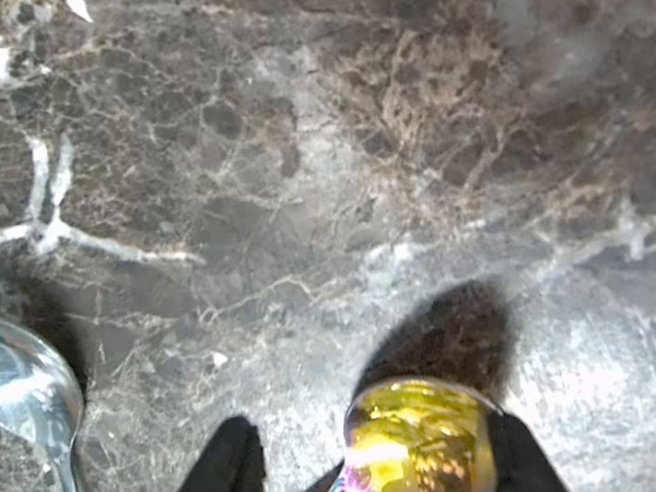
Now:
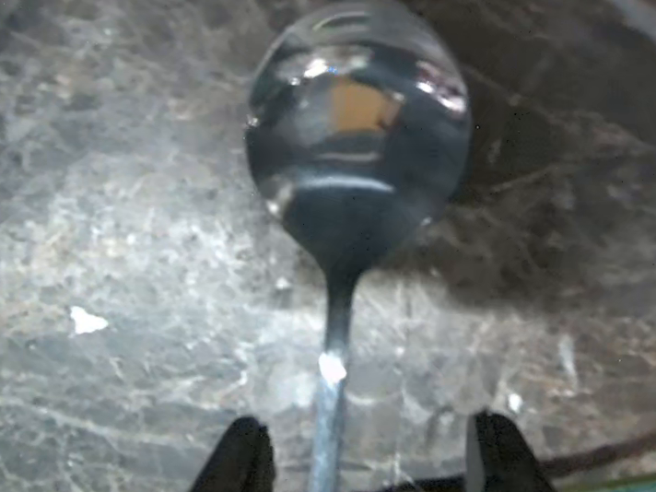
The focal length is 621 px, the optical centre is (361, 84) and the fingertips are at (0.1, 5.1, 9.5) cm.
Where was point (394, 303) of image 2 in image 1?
[102, 461]
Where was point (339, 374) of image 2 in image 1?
out of view
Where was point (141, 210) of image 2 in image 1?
out of view
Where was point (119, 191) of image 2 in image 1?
out of view
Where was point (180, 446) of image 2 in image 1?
out of view
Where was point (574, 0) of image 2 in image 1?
[94, 259]
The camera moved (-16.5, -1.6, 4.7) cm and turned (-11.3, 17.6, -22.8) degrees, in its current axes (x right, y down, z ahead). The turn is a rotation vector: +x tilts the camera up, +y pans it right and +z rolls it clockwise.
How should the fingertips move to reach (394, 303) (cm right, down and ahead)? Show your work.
Same point in image 1: (102, 461)
Lens distortion: small
With the camera's turn undone = (102, 461) rotated by (11.3, -17.6, 22.8) degrees = (-255, 194)
Parallax in x = -255 - 394 = -649 px
Pixels from centre = -255 - 361 = -616 px
Depth = (focal length · move right - pixels from centre · move ahead) / parallax = (621 · (-16.5) - (-616) · 4.7) / (-649) = (-10246.5 - (-2895.2)) / (-649) = -7351.3 / (-649) = 11.3 cm
Right of the camera ≈ 0.6 cm
Down from the camera ≈ 3.7 cm
From the fingertips = (right, down, depth) - fingertips = (0.6, 3.7, 11.3) - (0.1, 5.1, 9.5) = (0.5, -1.4, 1.8) cm
Would closing now pinch that exact spot? no
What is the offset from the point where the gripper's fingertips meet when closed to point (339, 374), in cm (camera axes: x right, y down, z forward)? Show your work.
Same point in image 1: out of view, so can't triangulate
Depth by eye ≈ 11.6 cm
Right of the camera ≈ -0.4 cm
Down from the camera ≈ 5.1 cm
From the fingertips = (right, down, depth) - fingertips = (-0.4, 5.1, 11.6) - (0.1, 5.1, 9.5) = (-0.5, 0.0, 2.1) cm
Would closing now pinch that exact spot? no
